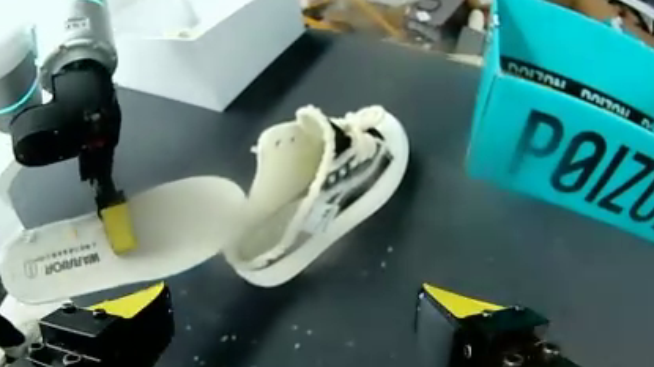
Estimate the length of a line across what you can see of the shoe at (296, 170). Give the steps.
Real size: about 13.7 cm
Edges: (265, 131), (345, 232)
Size in pixels = sqrt((345 - 265)^2 + (232 - 131)^2) = 129 px
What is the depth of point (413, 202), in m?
0.376
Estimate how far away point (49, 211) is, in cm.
47.1
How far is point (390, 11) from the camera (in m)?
2.073
